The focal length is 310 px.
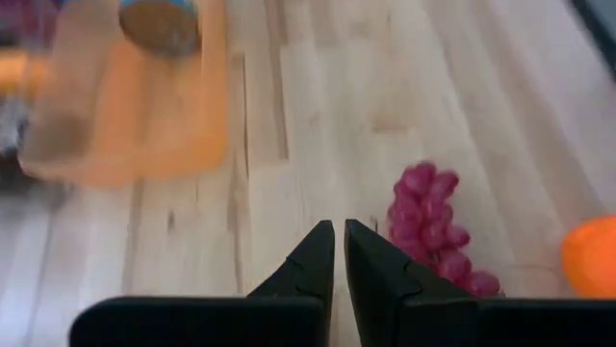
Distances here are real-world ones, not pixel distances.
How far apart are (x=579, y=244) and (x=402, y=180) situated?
4.97 inches

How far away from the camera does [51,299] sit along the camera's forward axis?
30.4 cm

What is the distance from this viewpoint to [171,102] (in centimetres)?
37.4

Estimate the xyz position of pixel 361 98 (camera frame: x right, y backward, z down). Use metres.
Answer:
(0.054, -0.330, -0.082)

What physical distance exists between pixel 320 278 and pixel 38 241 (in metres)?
0.402

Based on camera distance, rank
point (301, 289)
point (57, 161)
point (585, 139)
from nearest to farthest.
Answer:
point (301, 289) < point (585, 139) < point (57, 161)

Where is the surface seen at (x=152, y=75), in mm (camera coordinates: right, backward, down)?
(-202, -395, -128)

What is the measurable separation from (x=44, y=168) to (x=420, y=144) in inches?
13.89

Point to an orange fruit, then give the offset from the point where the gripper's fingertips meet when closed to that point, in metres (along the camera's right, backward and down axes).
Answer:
(592, 255), offset (0.173, -0.091, 0.033)

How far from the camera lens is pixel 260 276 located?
0.912 ft

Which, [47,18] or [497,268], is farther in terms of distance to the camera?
[47,18]

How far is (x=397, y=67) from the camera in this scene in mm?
337

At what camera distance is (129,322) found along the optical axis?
35mm

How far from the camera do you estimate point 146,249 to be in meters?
0.307

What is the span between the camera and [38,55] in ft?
1.276

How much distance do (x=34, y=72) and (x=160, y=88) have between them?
0.499 ft

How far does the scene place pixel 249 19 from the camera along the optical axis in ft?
1.330

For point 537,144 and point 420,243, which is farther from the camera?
point 537,144
